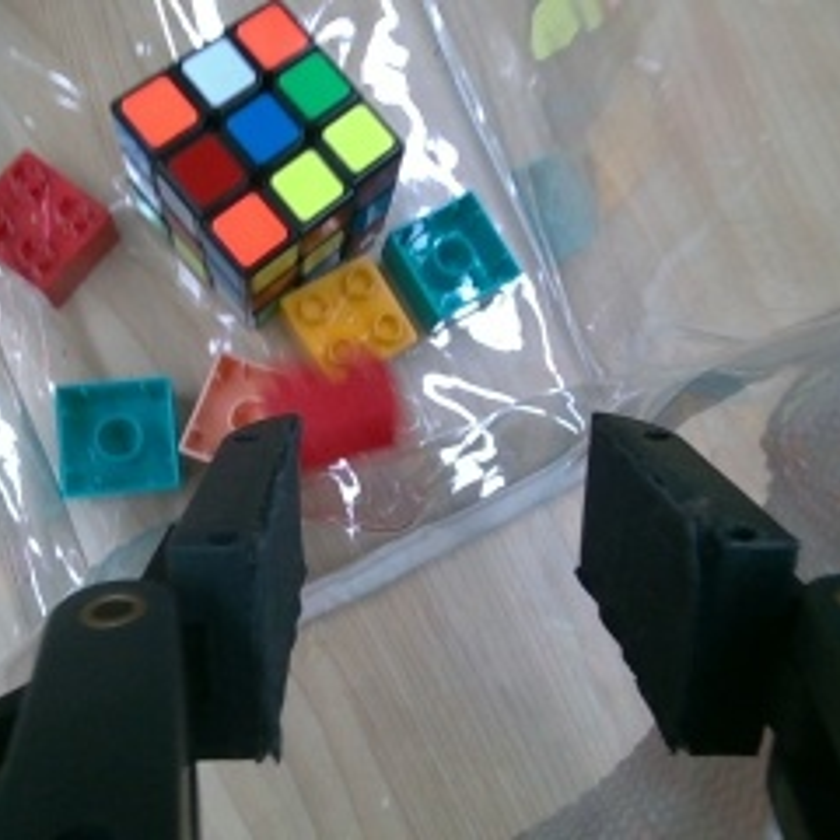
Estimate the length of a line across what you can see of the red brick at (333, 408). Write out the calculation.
True size ≈ 2.6 cm
Opposite edges: (323, 373), (347, 457)
Size in the image = √((347 - 323)² + (457 - 373)²) = 87 px
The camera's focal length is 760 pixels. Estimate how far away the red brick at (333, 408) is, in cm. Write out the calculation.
Depth = focal length × true size / size in the image = 760 × 2.6 / 87 = 22.7 cm
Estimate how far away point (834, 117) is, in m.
0.298
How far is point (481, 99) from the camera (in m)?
0.270
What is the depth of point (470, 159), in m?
0.266
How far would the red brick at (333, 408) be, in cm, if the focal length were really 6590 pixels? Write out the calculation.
Depth = focal length × true size / size in the image = 6590 × 2.6 / 87 = 196.9 cm
